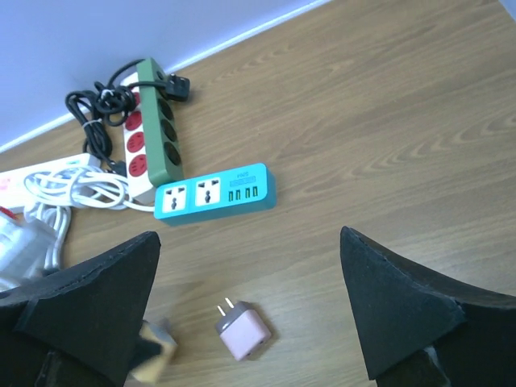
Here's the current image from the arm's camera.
Vertical direction of the pink plug from the turquoise power strip in the frame: down
Horizontally, the gripper falls on this side of the turquoise power strip in the photo: right
Direction to move the gripper sideways, toward the pink plug: left.
